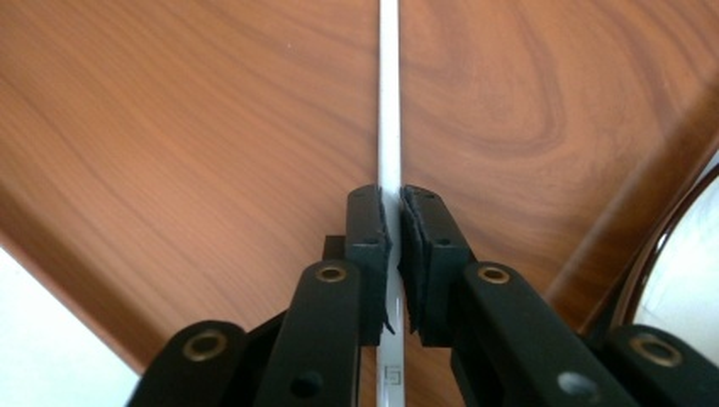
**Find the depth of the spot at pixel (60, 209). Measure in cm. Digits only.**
11.3

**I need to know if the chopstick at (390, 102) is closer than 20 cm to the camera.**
yep

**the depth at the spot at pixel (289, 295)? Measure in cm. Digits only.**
11.0

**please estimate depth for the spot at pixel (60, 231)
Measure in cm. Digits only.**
11.2

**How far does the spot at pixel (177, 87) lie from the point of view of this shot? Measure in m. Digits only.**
0.119

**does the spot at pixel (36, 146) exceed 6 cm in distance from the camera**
yep

